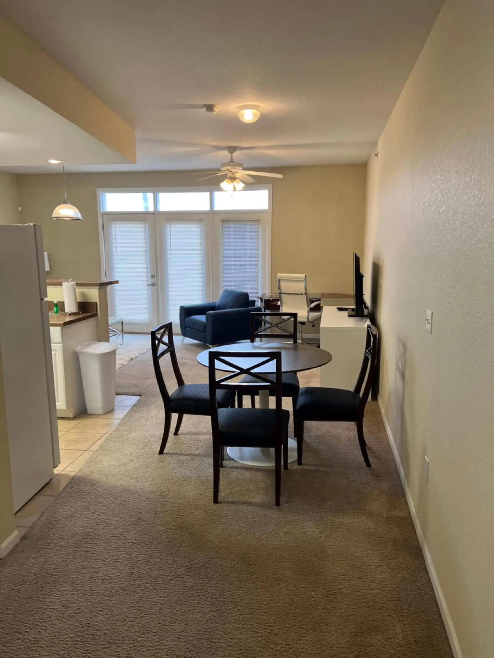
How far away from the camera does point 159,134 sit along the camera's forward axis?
14.8ft

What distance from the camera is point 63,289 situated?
4.11 meters

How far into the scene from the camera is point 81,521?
7.84 ft

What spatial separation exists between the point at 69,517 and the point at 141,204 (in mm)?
5718

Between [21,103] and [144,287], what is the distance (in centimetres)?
477

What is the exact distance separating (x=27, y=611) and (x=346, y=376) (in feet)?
9.90

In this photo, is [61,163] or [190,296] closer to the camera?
[61,163]

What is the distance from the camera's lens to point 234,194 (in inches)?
271

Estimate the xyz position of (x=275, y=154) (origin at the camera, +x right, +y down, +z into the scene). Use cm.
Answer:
(37, -226, 568)

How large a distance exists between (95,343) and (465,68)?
339cm

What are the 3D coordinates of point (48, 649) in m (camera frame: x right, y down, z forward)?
(-0.74, 1.20, 1.63)

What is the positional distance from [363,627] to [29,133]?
389 centimetres

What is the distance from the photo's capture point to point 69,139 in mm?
3633

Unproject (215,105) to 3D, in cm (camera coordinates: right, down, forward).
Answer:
(-26, -183, 357)

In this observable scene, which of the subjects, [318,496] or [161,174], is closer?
[318,496]

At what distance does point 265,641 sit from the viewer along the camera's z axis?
1.66 metres

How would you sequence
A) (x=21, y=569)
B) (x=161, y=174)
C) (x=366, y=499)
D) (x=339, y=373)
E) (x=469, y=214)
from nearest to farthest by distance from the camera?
(x=469, y=214) → (x=21, y=569) → (x=366, y=499) → (x=339, y=373) → (x=161, y=174)

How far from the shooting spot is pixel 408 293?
276cm

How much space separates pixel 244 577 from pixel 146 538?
571 mm

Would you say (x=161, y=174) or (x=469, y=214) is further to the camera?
(x=161, y=174)

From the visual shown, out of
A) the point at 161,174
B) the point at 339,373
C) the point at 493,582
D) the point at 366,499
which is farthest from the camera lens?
the point at 161,174

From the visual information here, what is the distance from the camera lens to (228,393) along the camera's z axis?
3.12 metres

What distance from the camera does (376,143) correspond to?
4.96 meters
